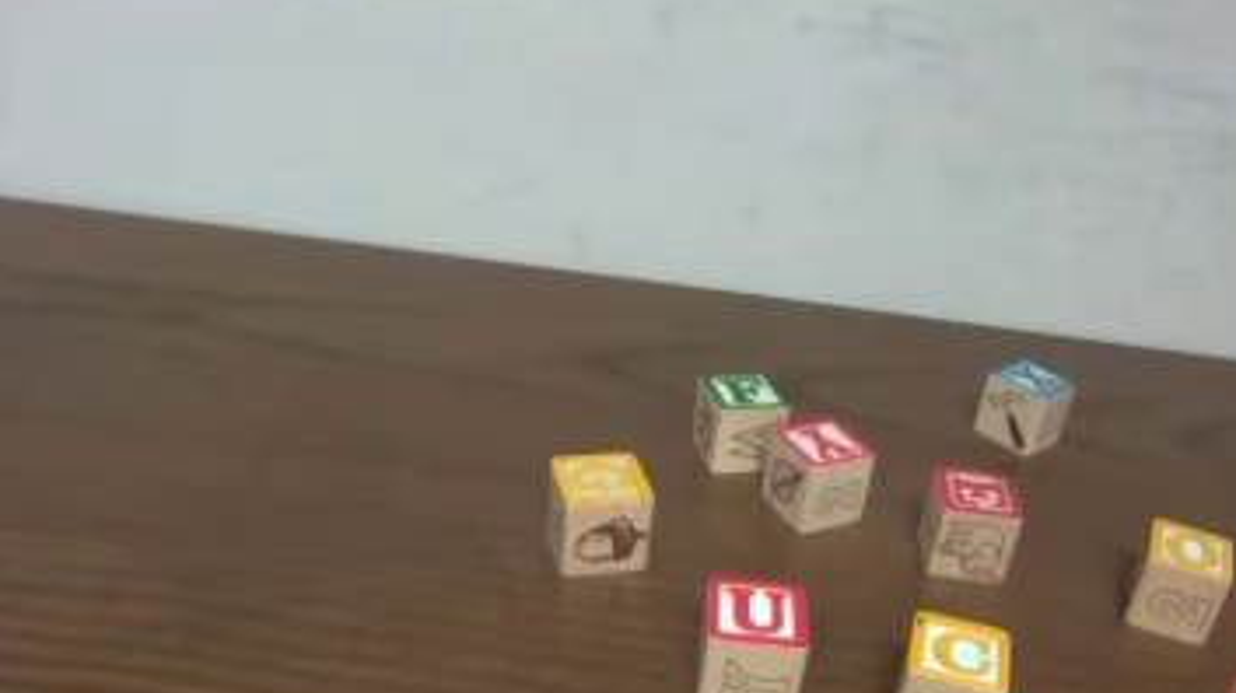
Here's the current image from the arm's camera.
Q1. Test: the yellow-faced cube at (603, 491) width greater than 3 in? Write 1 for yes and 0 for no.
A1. 0

